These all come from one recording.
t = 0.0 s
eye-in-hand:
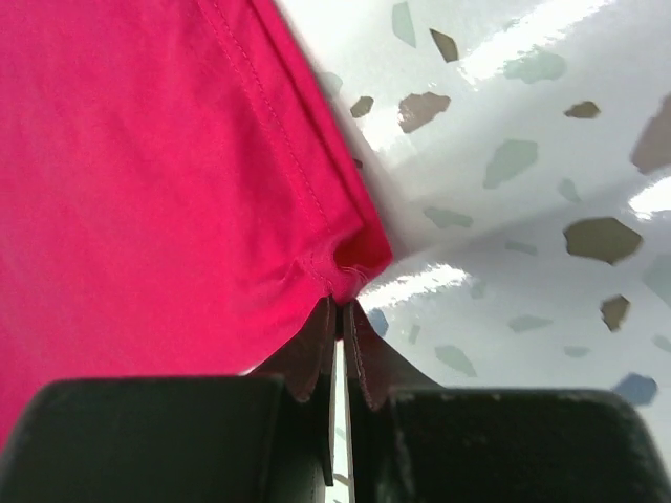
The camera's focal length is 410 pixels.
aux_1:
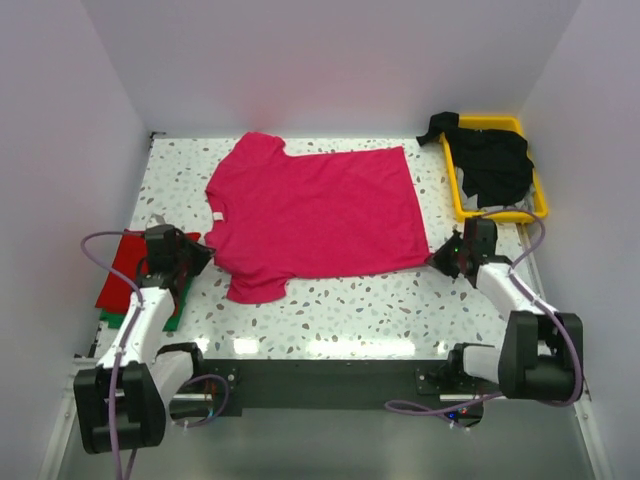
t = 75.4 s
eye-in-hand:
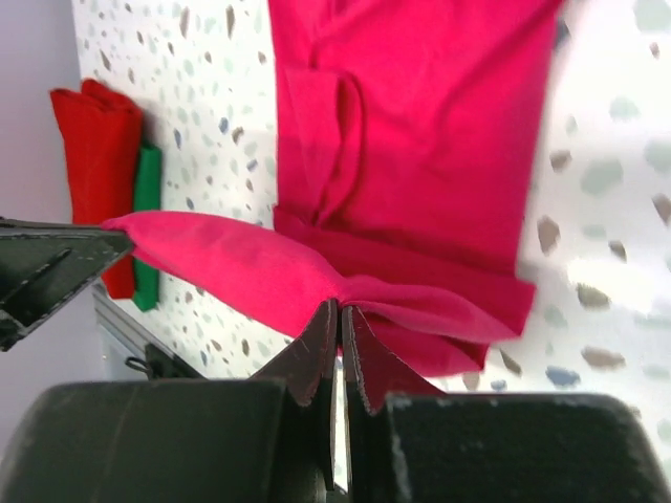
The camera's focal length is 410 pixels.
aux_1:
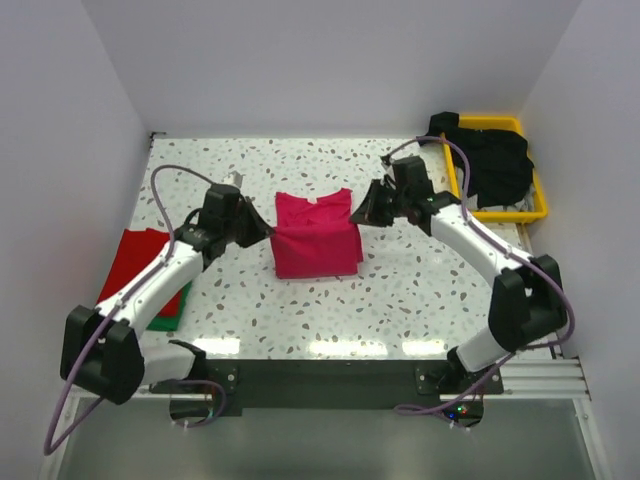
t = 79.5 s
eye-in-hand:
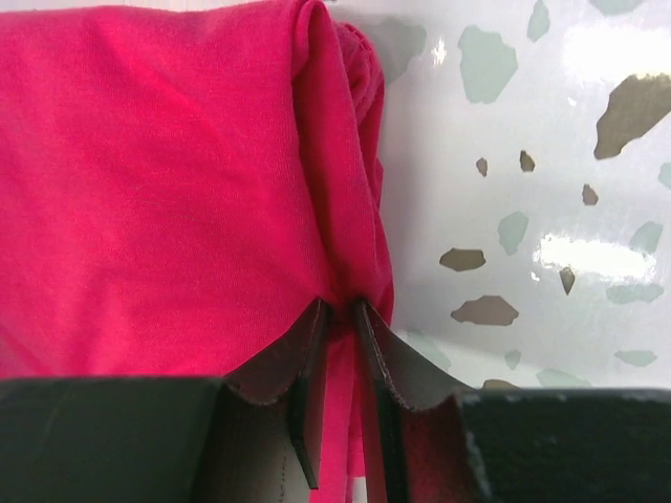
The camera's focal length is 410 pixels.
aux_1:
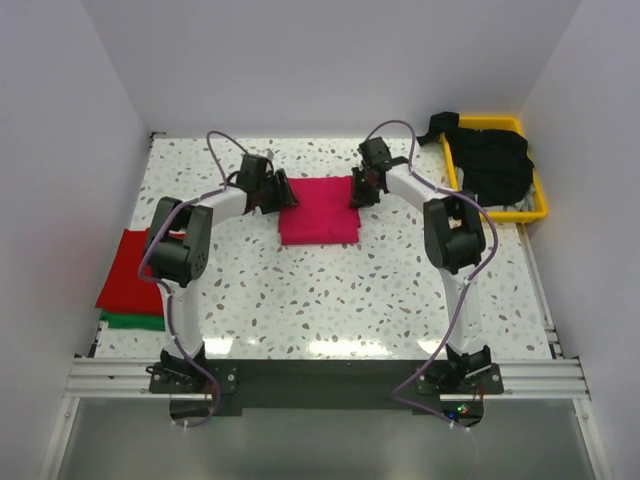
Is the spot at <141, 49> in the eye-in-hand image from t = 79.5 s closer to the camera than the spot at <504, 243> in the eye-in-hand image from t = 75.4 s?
Yes.
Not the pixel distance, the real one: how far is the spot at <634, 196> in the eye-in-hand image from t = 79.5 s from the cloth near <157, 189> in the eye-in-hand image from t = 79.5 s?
146 millimetres.
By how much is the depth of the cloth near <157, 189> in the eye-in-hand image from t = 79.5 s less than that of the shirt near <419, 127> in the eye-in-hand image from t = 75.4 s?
118 millimetres.
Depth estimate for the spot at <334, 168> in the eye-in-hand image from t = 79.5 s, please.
121 millimetres.
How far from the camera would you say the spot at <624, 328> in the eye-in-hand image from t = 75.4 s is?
222 millimetres.
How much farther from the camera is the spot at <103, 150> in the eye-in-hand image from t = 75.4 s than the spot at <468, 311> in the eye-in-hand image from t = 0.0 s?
300 millimetres.
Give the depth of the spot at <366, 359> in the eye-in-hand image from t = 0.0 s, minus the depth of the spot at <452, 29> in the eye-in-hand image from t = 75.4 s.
-144 millimetres.
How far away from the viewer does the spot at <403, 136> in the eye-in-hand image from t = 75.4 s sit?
270 millimetres.
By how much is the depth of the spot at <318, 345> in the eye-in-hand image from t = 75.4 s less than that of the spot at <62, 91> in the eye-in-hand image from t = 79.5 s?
36 millimetres.
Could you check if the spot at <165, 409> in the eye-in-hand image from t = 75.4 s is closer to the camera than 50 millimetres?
Yes.
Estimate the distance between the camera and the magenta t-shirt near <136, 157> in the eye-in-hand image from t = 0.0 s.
213 millimetres.
